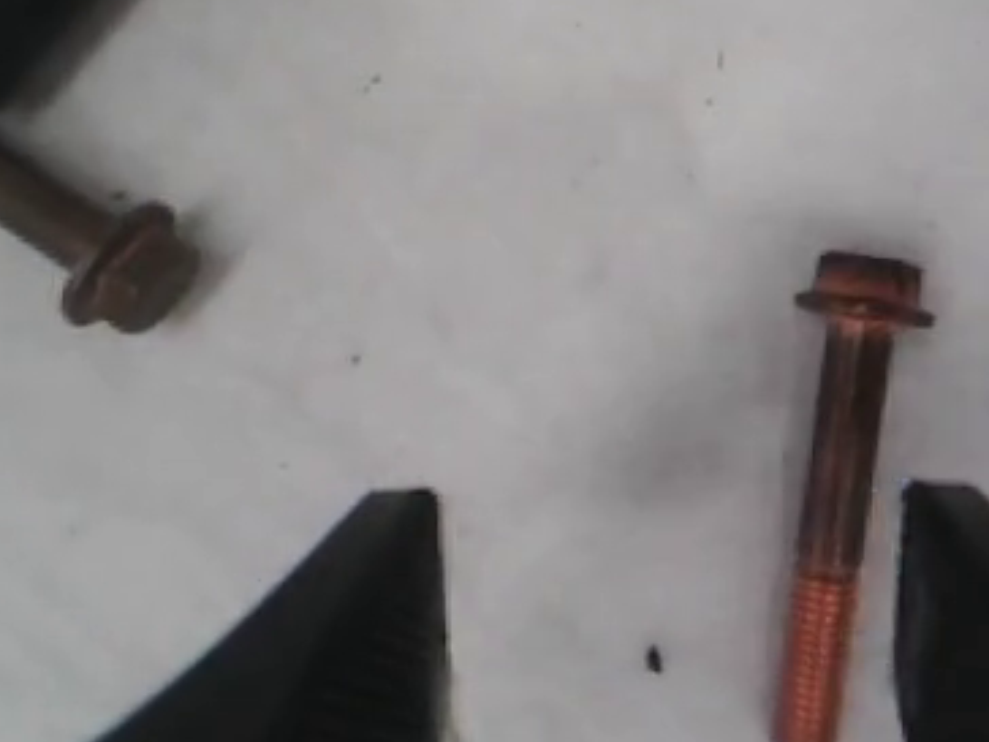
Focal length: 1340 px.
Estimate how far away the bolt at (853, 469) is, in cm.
19.5
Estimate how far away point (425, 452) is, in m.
0.198
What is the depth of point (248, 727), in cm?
7.9
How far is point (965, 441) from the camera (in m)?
0.204
